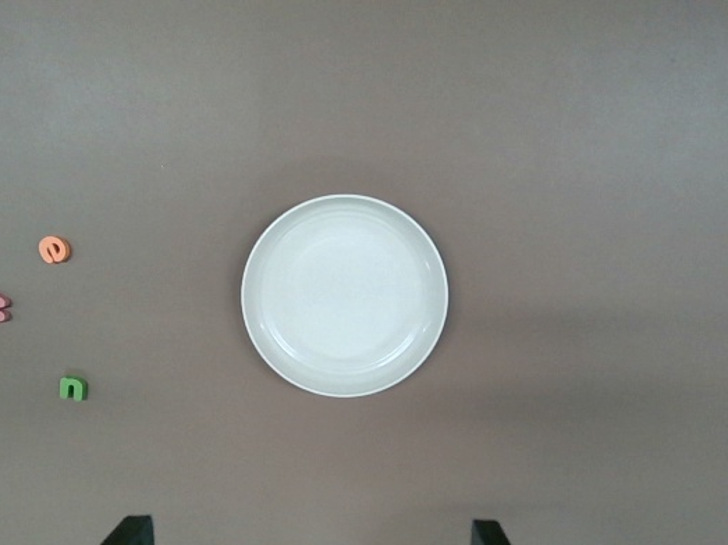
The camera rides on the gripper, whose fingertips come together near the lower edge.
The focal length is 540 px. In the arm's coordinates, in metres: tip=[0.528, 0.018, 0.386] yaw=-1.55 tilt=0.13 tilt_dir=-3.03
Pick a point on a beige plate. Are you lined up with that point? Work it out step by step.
Beige plate: at (345, 295)
Where the gripper would land: (333, 302)
Offset right in the image ~ 0.013 m
Offset up in the image ~ 0.007 m
Image right, in the arm's axes = (cos(yaw), sin(yaw)) = (cos(-1.55), sin(-1.55)) = (0.021, -1.000)
Image up, in the arm's axes = (-sin(yaw), cos(yaw)) = (1.000, 0.021)
Move = offset right * image right + offset up * image up = 0.013 * (0.021, -1.000) + 0.007 * (1.000, 0.021) = (0.007, -0.013) m
Goal = tip + move = (0.528, 0.018) + (0.007, -0.013) = (0.535, 0.005) m
Length of the move = sqrt(0.007**2 + (-0.013)**2) = 0.015 m
Lined up (within 0.02 m)? 0.015 < 0.02, so yes
